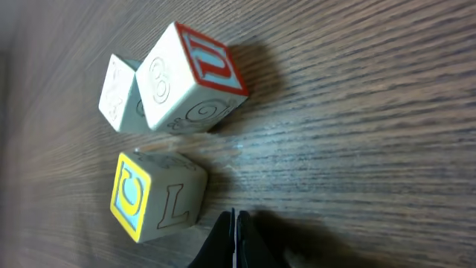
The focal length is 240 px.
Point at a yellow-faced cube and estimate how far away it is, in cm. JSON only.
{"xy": [161, 179], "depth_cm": 9.3}
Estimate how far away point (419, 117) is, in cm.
6.3
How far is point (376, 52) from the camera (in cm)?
7.0
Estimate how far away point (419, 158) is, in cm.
6.2
